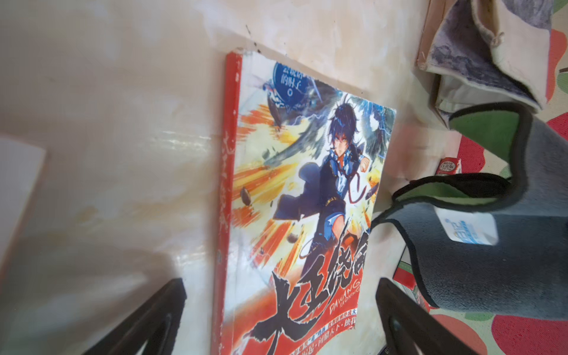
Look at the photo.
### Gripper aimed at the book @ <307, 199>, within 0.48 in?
No

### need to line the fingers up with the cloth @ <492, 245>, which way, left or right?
right

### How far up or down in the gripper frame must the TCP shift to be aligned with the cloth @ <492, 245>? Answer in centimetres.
down: 4.1

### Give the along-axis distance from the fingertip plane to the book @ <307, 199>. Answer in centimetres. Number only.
4.7

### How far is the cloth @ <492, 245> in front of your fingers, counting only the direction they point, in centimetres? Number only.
6.4

